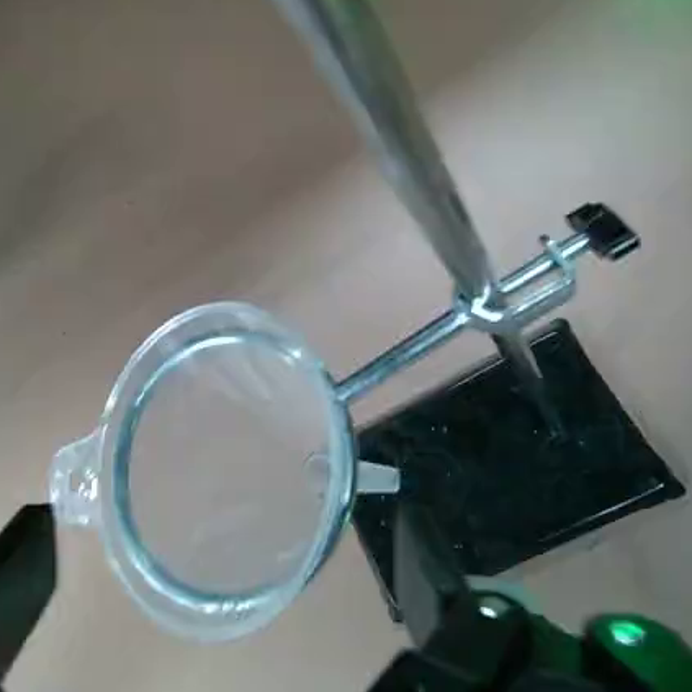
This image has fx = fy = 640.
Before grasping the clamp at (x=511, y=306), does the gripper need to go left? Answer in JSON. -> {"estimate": false}
